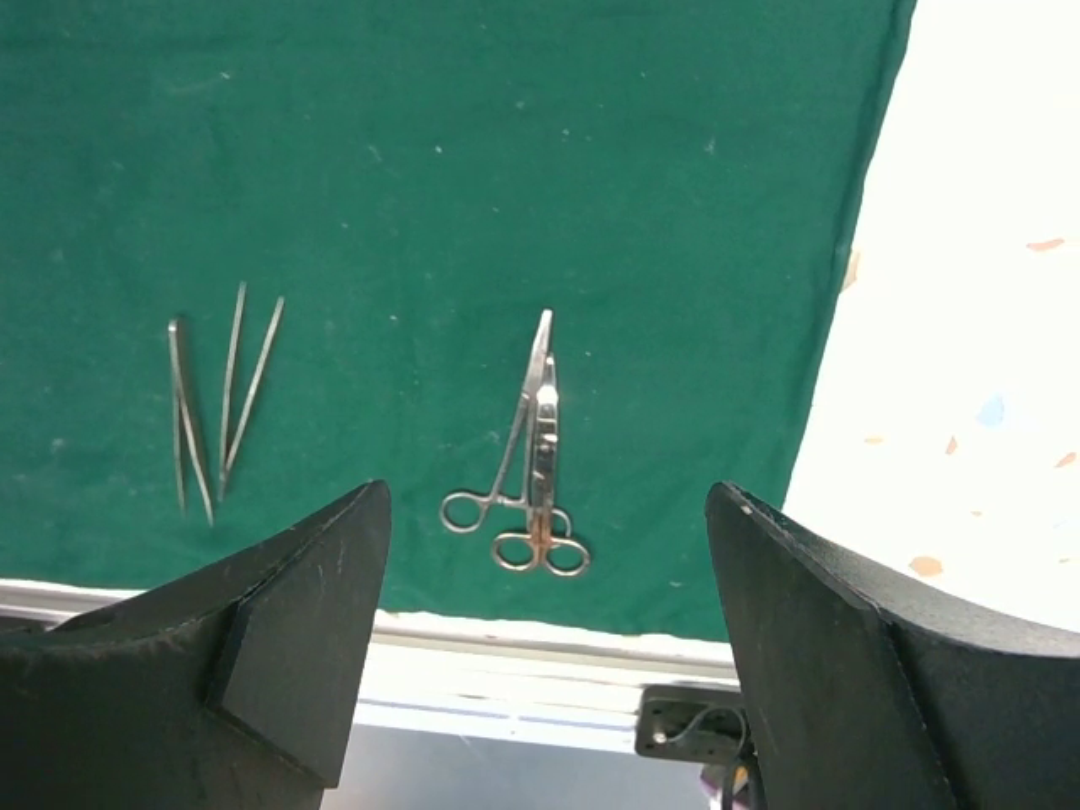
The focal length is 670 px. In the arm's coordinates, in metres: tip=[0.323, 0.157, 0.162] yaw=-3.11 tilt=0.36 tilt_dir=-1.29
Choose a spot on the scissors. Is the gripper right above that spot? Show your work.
Scissors: pixel (537, 404)
Going straight down, the gripper lands at: (583, 276)
Gap right in the picture ≈ -0.021 m
Gap up in the picture ≈ -0.063 m
Picture right, in the arm's axes = (cos(yaw), sin(yaw)) = (cos(-3.11), sin(-3.11)) = (-1.000, -0.032)
Picture up, in the arm's axes = (-sin(yaw), cos(yaw)) = (0.032, -1.000)
Move = gap right · picture right + gap up · picture up = -0.021 · (-1.000, -0.032) + (-0.063) · (0.032, -1.000) = (0.019, 0.064) m
New position = tip + move = (0.323, 0.157) + (0.019, 0.064) = (0.342, 0.221) m
Distance to move = √(0.019² + 0.064²) = 0.067 m
Lined up (within 0.02 m)? 0.067 ≥ 0.02, so no
